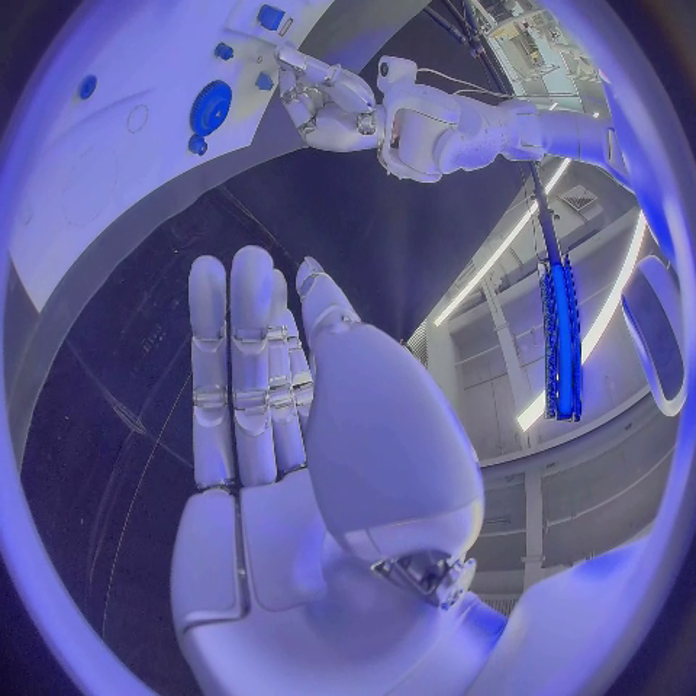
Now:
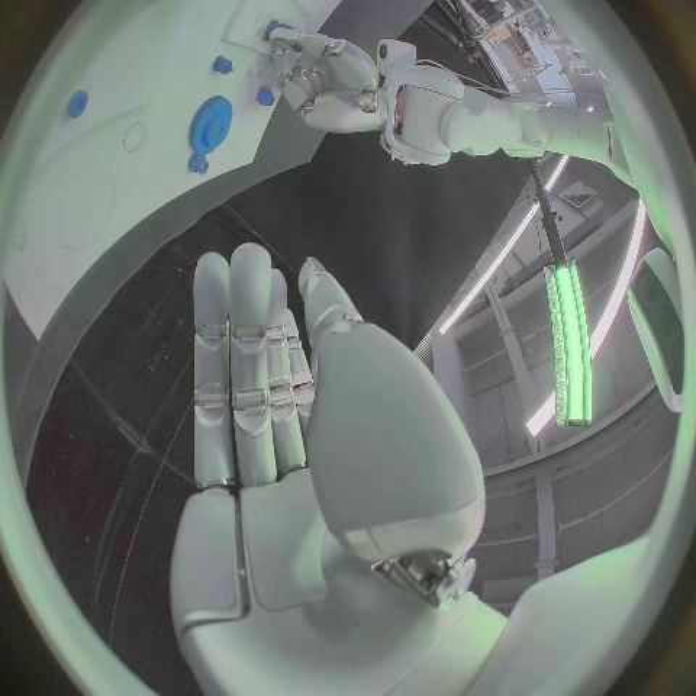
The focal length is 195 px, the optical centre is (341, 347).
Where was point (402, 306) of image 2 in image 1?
[397, 295]
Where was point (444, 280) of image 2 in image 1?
[440, 271]
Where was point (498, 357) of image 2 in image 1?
[491, 352]
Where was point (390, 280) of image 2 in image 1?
[386, 268]
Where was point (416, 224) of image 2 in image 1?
[414, 214]
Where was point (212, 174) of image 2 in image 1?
[210, 156]
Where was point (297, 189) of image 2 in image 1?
[295, 174]
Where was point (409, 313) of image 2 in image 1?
[404, 303]
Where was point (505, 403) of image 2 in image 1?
[497, 398]
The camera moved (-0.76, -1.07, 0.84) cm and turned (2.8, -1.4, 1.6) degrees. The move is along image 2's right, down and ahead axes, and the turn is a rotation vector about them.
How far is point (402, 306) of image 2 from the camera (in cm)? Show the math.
Match in image 1: (397, 295)
Lens distortion: too large to triangulate
Depth by eye ~ 128.0 cm
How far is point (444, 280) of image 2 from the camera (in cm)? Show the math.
Match in image 1: (440, 271)
Lens distortion: too large to triangulate
Depth by eye ~ 119.7 cm
